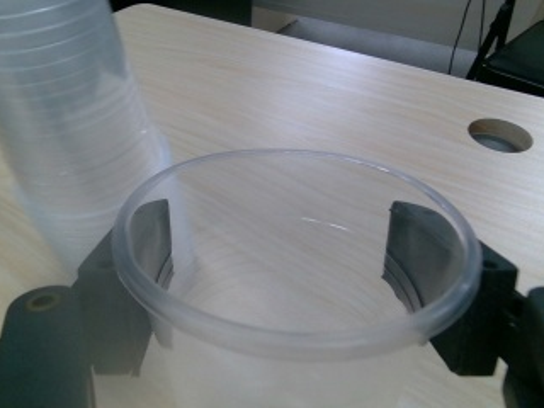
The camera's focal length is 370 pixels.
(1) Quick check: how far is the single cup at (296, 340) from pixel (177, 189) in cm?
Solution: That's roughly 8 centimeters.
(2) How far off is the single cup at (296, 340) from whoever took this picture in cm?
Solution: The camera is 6 centimeters from the single cup at (296, 340).
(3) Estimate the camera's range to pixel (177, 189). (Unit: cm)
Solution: The camera is 13 centimeters from pixel (177, 189).
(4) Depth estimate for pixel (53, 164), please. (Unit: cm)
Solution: Maybe 13 centimeters.
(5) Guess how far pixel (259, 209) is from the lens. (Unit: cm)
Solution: That's 16 centimeters.
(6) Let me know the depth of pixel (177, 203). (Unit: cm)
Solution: It's 13 centimeters away.
